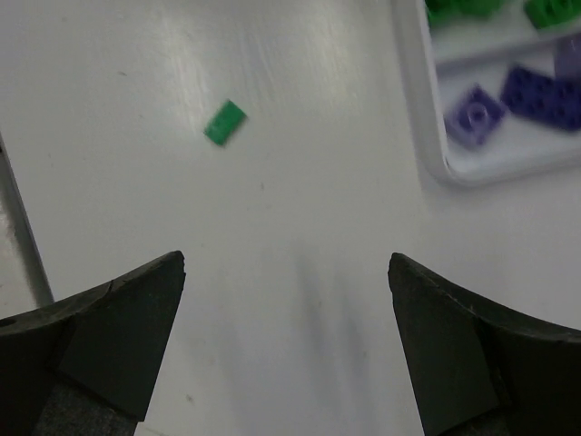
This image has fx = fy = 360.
I want to know how far the green lego at (x=225, y=123) is from the camera.

~269 millimeters

I'd like the distance from the camera to the spot at pixel (x=530, y=252).

~283 millimeters

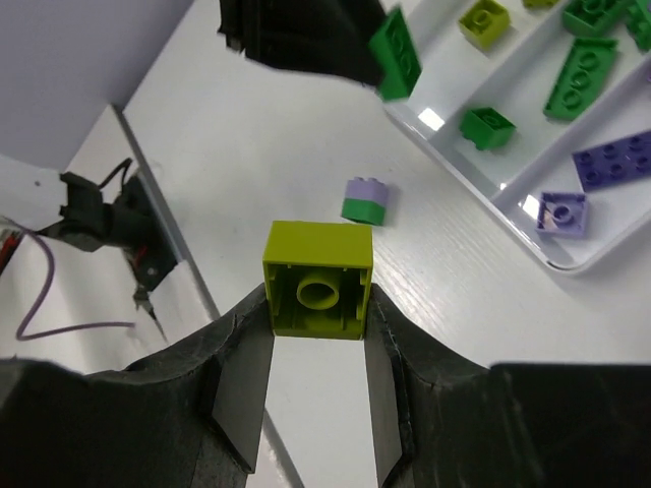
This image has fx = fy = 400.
I want to know how far the square yellow-green brick at (x=317, y=276) is from the camera.

~121 millimeters

I'd like the distance from the camera to the spot at pixel (x=71, y=425).

~39 millimeters

